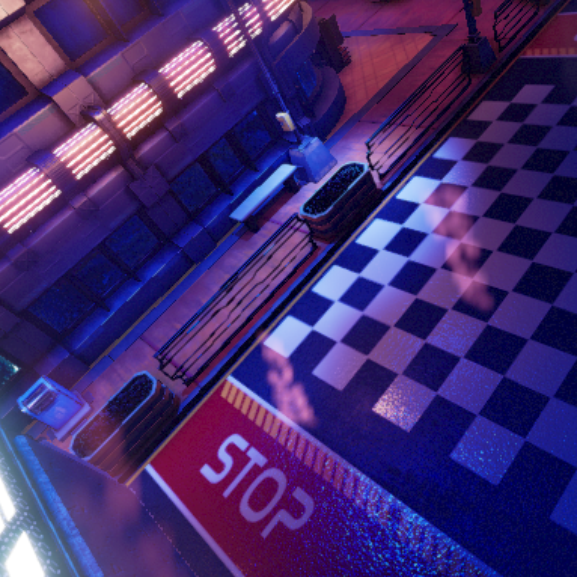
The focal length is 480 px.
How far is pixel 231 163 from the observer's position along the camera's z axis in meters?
16.0

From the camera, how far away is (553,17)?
1598 cm

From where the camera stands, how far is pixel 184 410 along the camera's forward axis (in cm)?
1145

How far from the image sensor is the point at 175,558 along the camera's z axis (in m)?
2.37

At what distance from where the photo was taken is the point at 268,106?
15.9 m

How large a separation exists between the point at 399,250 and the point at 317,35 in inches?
350

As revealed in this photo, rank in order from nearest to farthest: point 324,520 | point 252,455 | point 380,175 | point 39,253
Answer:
point 324,520 < point 252,455 < point 39,253 < point 380,175

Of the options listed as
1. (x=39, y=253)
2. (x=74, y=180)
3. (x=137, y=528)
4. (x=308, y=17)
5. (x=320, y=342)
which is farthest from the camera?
(x=308, y=17)

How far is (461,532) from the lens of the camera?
273 inches

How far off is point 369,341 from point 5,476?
28.9 feet

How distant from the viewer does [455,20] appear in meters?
18.7

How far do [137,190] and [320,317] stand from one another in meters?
6.01

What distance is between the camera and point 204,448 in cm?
1058

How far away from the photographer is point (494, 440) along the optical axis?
761 cm

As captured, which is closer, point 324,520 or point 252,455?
point 324,520

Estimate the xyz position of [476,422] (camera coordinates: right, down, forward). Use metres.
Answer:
(3.34, 2.38, 7.98)

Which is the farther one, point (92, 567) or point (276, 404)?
point (276, 404)

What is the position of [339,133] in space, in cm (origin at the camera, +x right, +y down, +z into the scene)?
(186, -524, 1677)

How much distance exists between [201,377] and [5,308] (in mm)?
4935

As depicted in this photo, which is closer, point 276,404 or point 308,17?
point 276,404

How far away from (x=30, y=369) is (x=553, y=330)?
515 inches

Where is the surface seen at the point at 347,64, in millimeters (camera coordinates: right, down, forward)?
(2538, -9081, 20215)

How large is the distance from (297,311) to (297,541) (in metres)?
5.50
